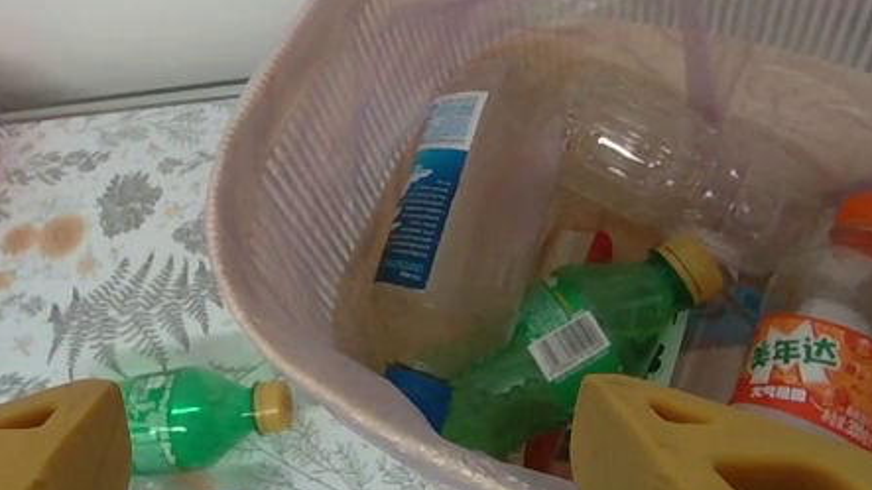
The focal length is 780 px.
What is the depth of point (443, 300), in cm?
31.5
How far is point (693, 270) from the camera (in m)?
0.35
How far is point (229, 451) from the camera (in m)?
0.49
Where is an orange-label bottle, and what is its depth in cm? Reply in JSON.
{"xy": [823, 372], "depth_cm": 29.0}
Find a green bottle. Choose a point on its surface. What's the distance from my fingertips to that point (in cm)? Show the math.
Where the fingertips would meet: at (351, 416), depth: about 9.4 cm
Green bottle: at (591, 321), depth: about 33.6 cm
Ahead = object depth - fingertip depth = 33.6 - 9.4 = 24.2 cm
Right of the fingertips: about 10.6 cm
Down from the fingertips: about 4.7 cm
Straight-line distance = sqrt(ahead^2 + right^2 + down^2) = sqrt(24.2^2 + 10.6^2 + 4.7^2) = 26.8 cm
